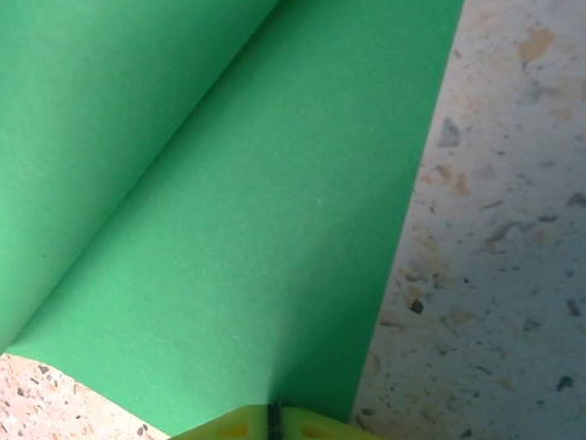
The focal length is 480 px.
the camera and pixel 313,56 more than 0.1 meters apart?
nope

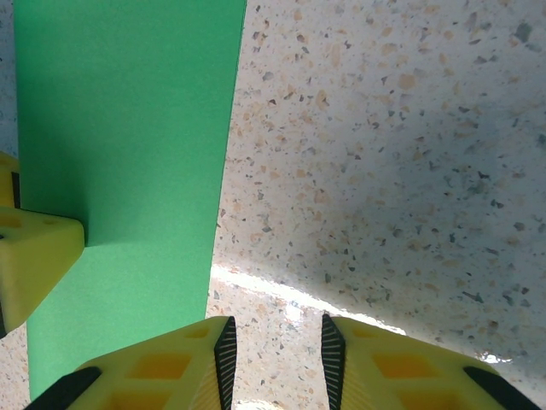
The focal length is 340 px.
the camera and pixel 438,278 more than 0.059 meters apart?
yep

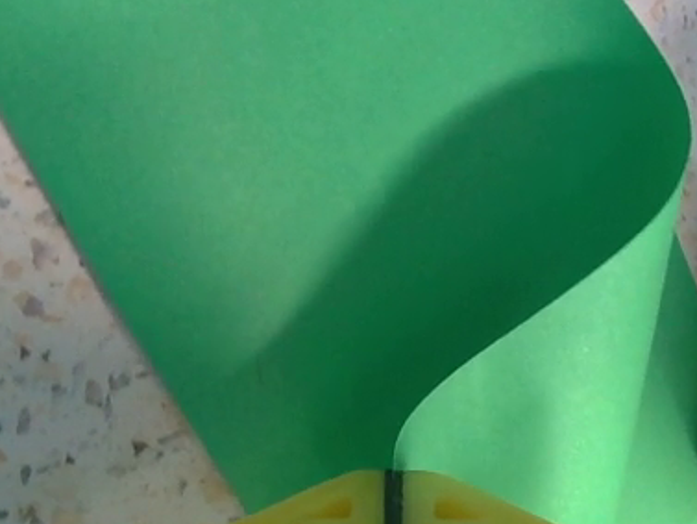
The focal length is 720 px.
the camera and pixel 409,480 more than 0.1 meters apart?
nope

